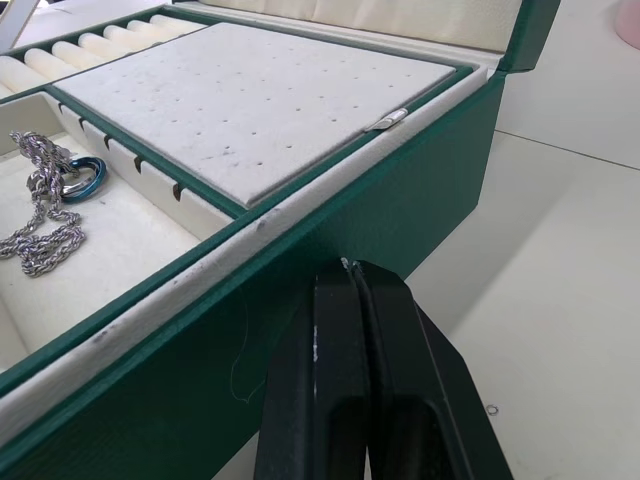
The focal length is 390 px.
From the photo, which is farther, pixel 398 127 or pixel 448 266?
pixel 448 266

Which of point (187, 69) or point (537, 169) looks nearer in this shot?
point (187, 69)

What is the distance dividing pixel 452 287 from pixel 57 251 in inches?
5.50

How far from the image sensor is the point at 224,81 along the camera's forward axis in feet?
0.48

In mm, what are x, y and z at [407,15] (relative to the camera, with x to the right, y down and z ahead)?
(39, -99, 169)

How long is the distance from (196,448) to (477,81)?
0.434 feet

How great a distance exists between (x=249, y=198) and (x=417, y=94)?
0.217 ft

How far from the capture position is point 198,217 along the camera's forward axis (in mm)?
106

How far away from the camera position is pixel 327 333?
66 mm

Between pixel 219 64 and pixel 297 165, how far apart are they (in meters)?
0.09

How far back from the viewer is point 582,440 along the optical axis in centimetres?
10.0

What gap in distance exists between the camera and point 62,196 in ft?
0.49

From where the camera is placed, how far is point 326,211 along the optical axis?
0.09 metres

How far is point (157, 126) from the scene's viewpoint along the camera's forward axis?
0.416 ft

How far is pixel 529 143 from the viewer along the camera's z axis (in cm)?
20.2

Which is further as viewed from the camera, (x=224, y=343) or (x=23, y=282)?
(x=23, y=282)

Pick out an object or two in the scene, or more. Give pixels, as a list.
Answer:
- silvery chain (40, 215)

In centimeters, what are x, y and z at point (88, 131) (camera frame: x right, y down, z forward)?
(-8.4, -4.0, 14.1)
